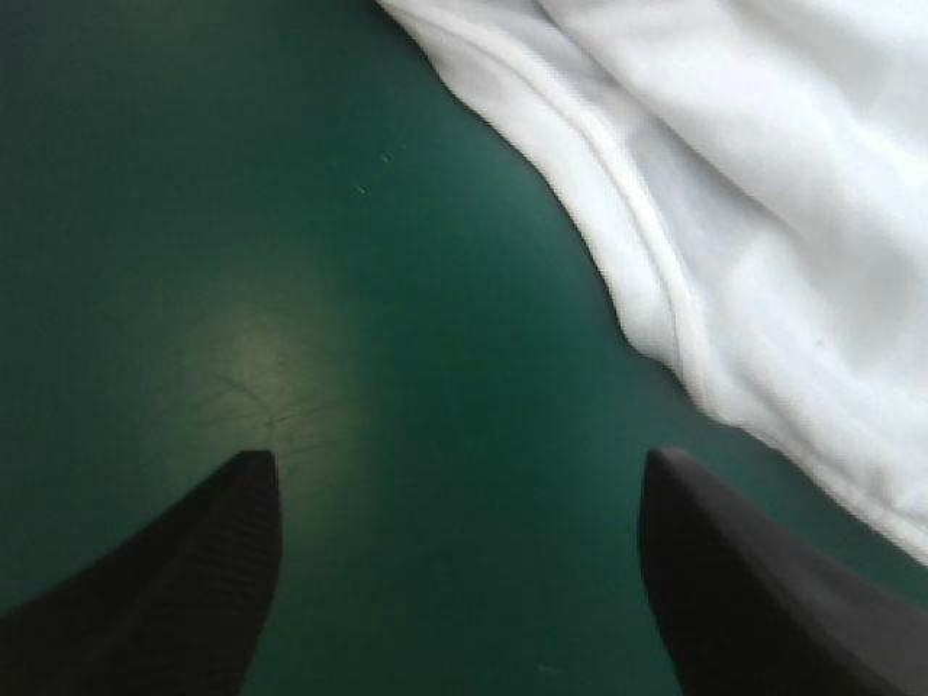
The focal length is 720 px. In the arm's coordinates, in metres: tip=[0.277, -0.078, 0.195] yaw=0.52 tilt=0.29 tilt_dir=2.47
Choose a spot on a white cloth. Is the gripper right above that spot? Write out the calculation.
White cloth: pixel (730, 148)
Spot straight below the gripper: (502, 374)
Gap right in the picture ≈ 0.068 m
Gap up in the picture ≈ 0.068 m
Picture right, in the arm's axes = (cos(yaw), sin(yaw)) = (cos(0.52), sin(0.52)) = (0.868, 0.497)
Picture up, in the arm's axes = (-sin(yaw), cos(yaw)) = (-0.497, 0.868)
Move = gap right · picture right + gap up · picture up = 0.068 · (0.868, 0.497) + 0.068 · (-0.497, 0.868) = (0.025, 0.093) m
Target = tip + move = (0.277, -0.078) + (0.025, 0.093) = (0.302, 0.015) m
Distance to move = √(0.025² + 0.093²) = 0.096 m
Lined up (within 0.02 m)? 0.096 ≥ 0.02, so no
